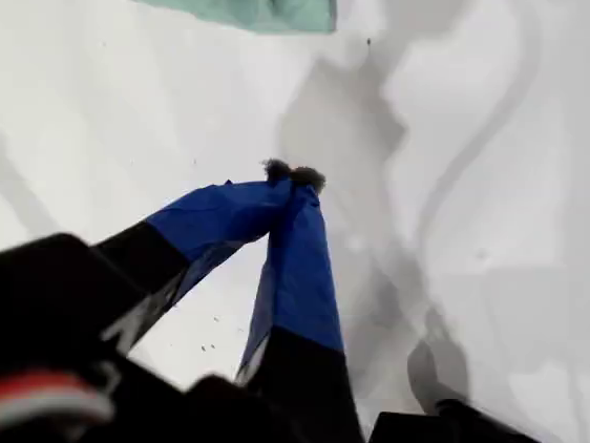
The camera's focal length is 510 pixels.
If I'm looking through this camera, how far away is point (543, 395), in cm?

Roughly 30.1 cm from the viewpoint.

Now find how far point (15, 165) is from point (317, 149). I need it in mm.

Around 253 mm.

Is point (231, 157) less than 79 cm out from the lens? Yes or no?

yes

